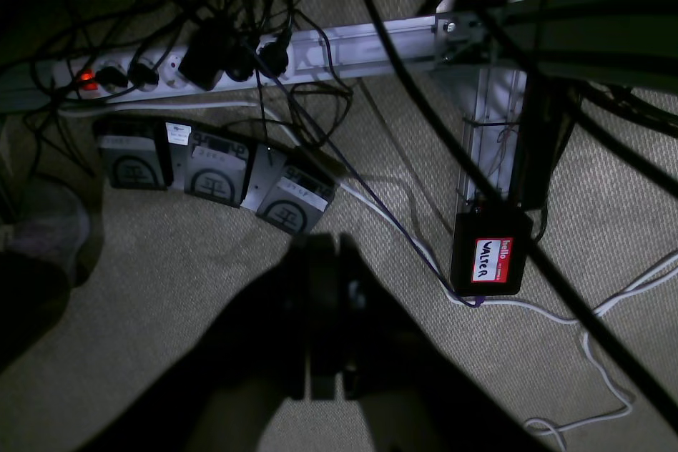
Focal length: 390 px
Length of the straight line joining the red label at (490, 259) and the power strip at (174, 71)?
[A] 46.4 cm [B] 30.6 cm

[A]

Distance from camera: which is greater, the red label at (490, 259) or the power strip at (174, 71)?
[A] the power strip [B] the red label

[B]

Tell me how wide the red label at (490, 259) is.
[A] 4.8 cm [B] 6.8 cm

[A]

